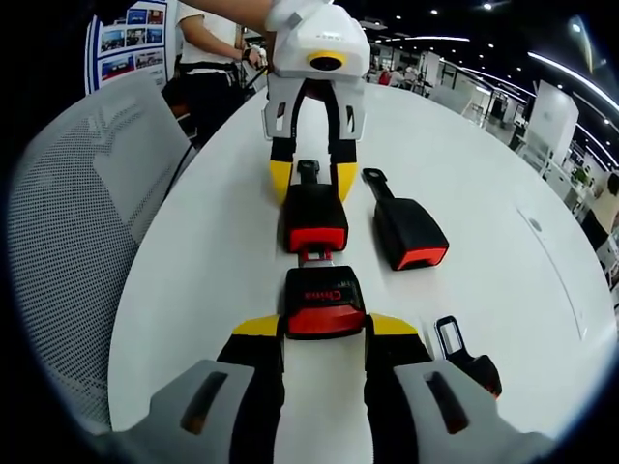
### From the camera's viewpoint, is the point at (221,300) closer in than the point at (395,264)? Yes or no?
Yes

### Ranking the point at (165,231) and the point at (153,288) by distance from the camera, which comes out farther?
My answer is the point at (165,231).

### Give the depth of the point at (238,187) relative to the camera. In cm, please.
The depth is 23.3 centimetres.

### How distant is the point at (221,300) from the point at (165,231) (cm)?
11.2 centimetres or so.

